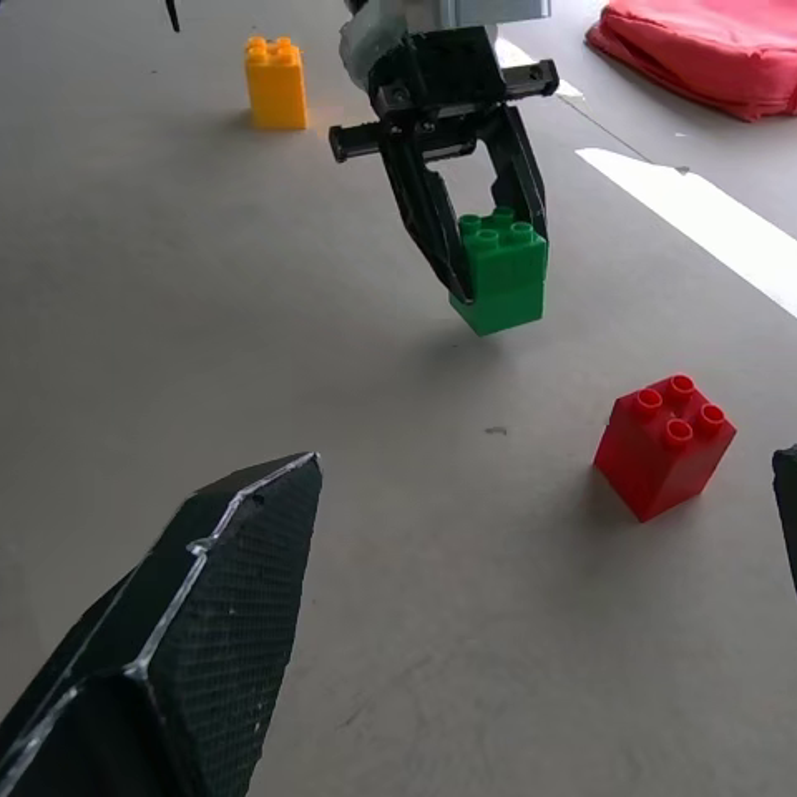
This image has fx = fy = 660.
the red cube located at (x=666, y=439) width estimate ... 0.045 meters
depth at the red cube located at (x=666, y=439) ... 0.204 meters
